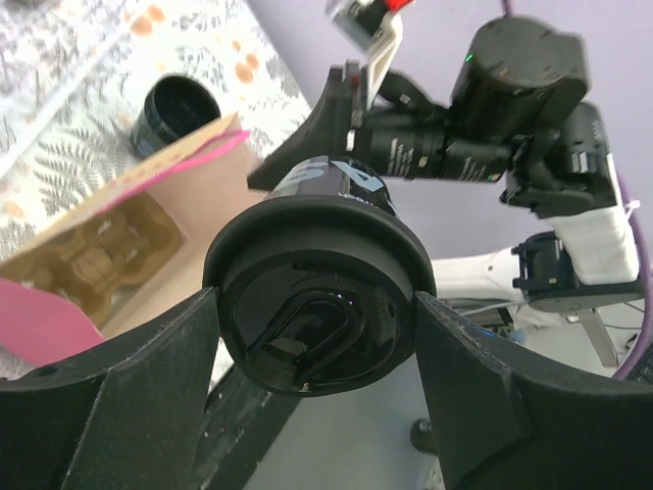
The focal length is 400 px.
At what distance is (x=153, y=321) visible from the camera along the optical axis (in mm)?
107

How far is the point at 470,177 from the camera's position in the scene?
1.006 feet

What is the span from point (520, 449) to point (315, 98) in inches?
33.28

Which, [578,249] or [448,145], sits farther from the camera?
[578,249]

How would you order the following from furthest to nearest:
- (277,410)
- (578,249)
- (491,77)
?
(277,410) > (578,249) > (491,77)

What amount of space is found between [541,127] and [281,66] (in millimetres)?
624

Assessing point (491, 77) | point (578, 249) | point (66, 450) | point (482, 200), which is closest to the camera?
point (66, 450)

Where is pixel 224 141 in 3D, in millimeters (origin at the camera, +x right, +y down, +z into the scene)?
(-76, -87, 324)

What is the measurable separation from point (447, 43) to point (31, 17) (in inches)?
23.56

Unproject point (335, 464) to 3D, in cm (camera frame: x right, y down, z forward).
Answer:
(2.8, 36.5, 67.1)

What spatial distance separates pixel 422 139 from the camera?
29.0 cm

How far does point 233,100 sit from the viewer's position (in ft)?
2.232

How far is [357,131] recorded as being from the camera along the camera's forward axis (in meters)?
0.280

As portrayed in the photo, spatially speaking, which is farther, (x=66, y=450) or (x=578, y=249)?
(x=578, y=249)

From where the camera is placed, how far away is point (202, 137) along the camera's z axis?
0.315 meters

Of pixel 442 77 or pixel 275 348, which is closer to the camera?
pixel 275 348

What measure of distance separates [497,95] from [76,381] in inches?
9.96

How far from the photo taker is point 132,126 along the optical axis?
0.547 m

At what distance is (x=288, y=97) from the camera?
2.546 feet

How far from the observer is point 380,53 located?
0.255 metres

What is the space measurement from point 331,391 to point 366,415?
0.648m

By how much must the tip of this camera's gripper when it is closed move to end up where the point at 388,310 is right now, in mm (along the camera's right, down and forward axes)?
(26, 4, -10)

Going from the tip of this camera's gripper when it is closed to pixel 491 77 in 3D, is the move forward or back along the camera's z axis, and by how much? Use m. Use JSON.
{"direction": "forward", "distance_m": 0.080}

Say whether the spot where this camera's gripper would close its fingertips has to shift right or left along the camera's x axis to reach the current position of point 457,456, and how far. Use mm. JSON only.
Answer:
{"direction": "right", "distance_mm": 36}

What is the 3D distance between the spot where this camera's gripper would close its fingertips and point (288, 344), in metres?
0.021

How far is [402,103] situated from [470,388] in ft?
0.773

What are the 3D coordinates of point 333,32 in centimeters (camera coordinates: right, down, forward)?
(2.7, -40.5, 74.4)
